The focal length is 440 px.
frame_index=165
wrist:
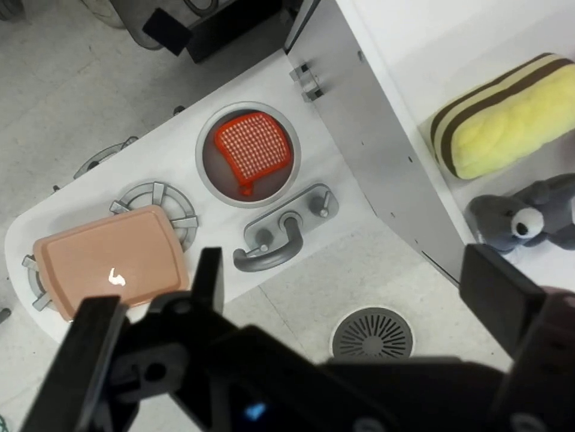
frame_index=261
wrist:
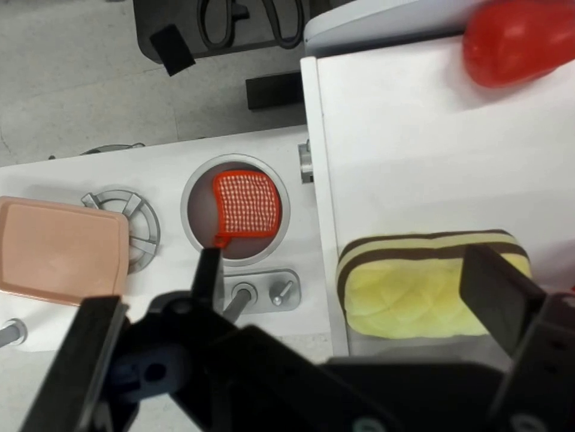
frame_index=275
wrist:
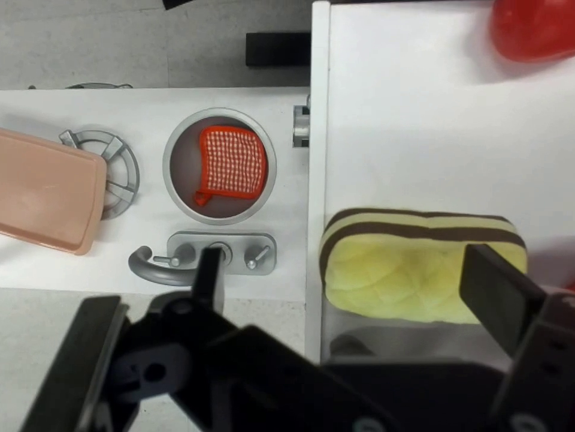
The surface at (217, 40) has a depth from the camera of 0.998m.
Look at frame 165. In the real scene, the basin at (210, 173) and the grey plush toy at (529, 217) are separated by 0.490m, point to point.
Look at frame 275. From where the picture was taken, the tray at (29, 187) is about 0.607m away.
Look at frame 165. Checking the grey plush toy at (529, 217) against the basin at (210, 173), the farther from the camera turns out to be the basin.
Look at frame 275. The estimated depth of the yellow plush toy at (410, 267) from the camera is 0.189m.
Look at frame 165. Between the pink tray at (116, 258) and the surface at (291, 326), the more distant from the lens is the surface at (291, 326).
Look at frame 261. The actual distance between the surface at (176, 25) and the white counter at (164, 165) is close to 0.292m.
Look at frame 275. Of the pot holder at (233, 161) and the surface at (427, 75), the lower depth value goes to the surface at (427, 75).
